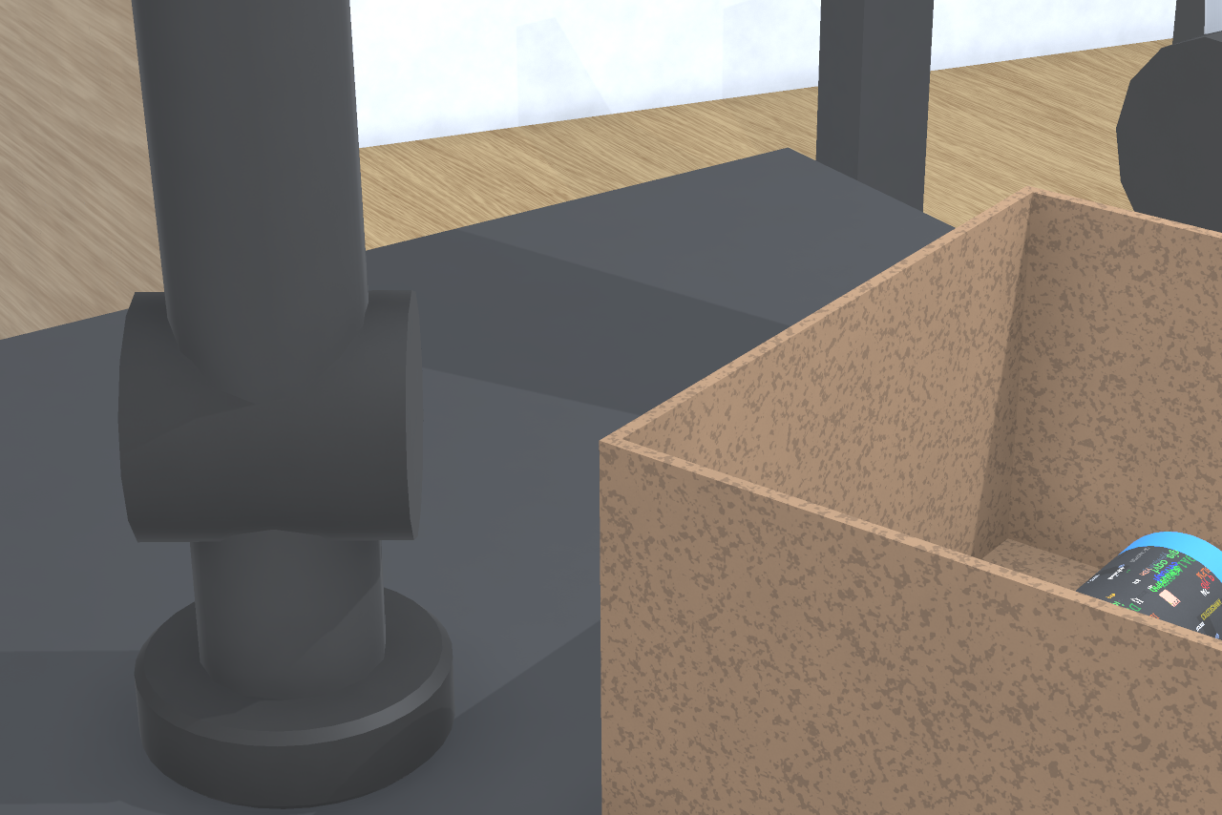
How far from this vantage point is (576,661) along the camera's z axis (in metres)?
1.086

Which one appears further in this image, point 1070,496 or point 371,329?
point 1070,496

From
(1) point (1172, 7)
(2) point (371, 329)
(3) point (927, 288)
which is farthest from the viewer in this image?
(1) point (1172, 7)

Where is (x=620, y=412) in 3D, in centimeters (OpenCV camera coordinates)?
(0.5, 0.3, 129.7)

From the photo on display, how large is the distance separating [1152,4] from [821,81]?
962 mm

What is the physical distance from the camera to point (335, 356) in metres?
0.939

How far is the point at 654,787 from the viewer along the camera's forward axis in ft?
3.077

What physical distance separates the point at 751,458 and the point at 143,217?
1627 mm

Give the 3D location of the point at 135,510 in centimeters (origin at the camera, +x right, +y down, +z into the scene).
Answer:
(-17.4, 3.7, 95.0)

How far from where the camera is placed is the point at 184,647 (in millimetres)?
1030

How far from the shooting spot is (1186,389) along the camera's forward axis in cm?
108.9

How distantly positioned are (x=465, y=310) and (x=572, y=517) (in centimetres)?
24.4

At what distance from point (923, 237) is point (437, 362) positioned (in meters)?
0.318

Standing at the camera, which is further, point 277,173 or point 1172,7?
point 1172,7

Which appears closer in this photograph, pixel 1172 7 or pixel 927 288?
pixel 927 288

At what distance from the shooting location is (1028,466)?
115.2cm

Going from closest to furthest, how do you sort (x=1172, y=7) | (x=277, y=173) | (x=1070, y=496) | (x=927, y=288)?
(x=277, y=173)
(x=927, y=288)
(x=1070, y=496)
(x=1172, y=7)

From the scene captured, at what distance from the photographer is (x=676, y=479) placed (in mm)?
877

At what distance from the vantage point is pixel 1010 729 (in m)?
0.827

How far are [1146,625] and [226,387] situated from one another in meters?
0.344

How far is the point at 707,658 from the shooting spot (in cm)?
89.8

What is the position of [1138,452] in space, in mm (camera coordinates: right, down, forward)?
(226, 19, 1114)

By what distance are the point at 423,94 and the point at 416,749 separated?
261.8cm
